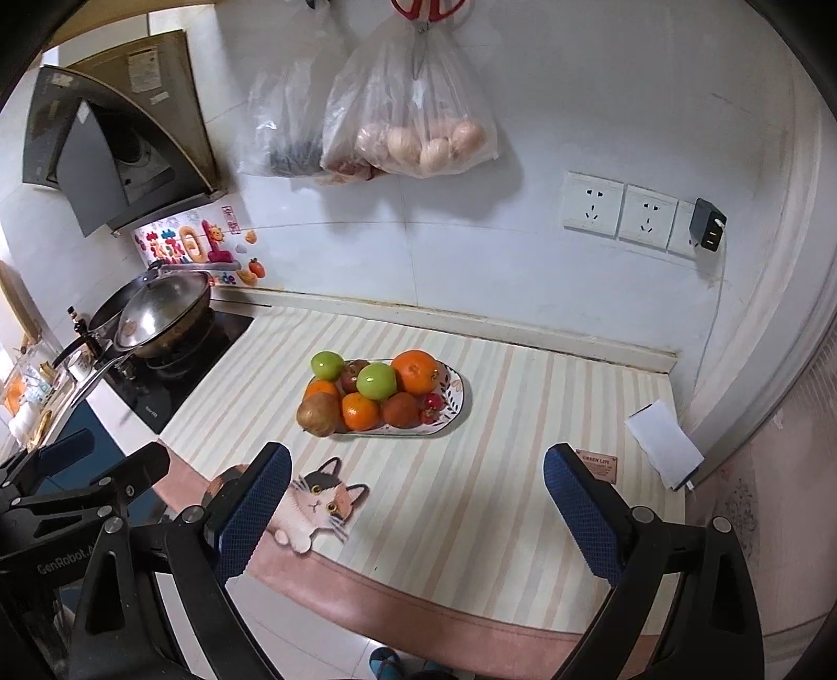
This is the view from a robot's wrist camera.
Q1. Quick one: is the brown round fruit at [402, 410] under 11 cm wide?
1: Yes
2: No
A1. 1

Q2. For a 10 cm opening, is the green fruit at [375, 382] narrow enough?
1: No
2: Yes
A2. 2

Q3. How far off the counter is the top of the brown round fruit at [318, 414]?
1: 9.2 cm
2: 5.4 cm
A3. 1

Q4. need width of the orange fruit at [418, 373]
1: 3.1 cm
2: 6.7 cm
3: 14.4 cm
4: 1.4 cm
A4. 2

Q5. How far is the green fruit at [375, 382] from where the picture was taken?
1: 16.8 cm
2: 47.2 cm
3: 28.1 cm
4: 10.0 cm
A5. 2

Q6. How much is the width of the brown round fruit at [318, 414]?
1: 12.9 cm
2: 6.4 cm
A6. 2

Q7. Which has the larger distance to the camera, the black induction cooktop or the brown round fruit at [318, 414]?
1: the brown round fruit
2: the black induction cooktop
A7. 2

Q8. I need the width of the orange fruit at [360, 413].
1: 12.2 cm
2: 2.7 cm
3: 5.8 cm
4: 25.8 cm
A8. 3

